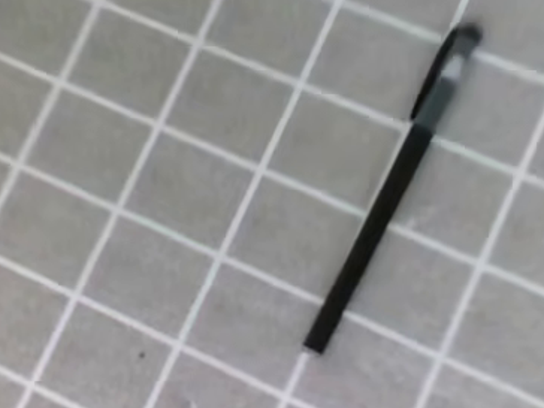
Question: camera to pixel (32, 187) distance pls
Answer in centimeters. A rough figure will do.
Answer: 36 centimeters

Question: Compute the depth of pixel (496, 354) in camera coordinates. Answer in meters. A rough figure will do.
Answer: 0.33 meters

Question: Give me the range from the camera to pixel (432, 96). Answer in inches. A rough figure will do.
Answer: 14 inches

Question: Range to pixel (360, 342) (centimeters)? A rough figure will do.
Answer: 34 centimeters

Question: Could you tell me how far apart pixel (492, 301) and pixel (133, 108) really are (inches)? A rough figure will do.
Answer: 6 inches

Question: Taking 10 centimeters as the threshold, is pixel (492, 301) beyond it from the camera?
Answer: yes

